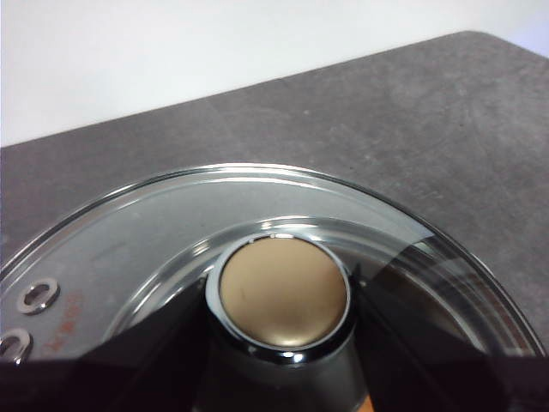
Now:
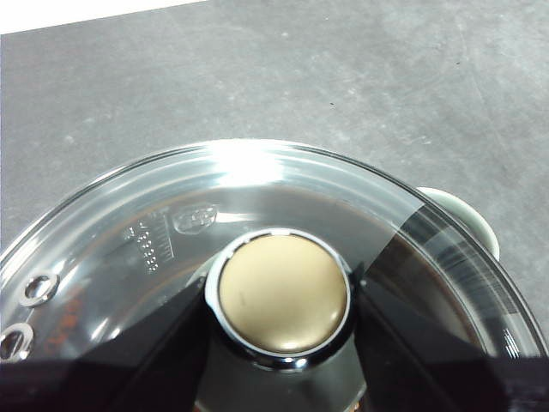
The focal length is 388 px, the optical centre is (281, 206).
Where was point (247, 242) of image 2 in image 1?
moved
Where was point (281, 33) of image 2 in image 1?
[303, 111]
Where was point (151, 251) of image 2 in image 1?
hidden
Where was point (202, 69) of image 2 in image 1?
[239, 146]
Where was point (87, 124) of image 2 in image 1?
hidden
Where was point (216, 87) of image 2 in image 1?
[251, 160]
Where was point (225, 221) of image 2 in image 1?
hidden
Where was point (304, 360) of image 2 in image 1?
moved
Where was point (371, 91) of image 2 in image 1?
[385, 155]
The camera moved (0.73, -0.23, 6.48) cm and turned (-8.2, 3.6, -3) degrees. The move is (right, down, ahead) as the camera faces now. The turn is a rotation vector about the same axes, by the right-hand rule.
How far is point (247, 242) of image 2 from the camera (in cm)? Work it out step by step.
In image 1: it moved, so can't triangulate
Estimated depth ≈ 11.5 cm
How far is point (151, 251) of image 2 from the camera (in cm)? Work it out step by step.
In image 1: hidden, so can't triangulate
Estimated depth ≈ 19.0 cm
